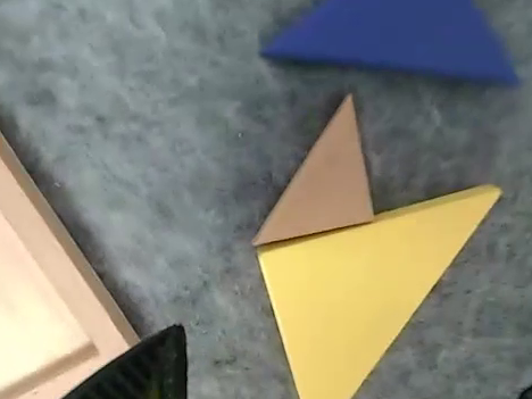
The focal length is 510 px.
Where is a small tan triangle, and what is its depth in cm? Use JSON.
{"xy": [324, 183], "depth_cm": 14.3}
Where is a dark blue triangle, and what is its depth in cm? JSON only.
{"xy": [398, 30], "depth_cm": 13.1}
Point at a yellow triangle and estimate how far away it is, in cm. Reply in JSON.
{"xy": [364, 285], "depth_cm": 15.2}
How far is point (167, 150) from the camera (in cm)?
15.2
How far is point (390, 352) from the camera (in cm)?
16.7
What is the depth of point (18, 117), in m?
0.151
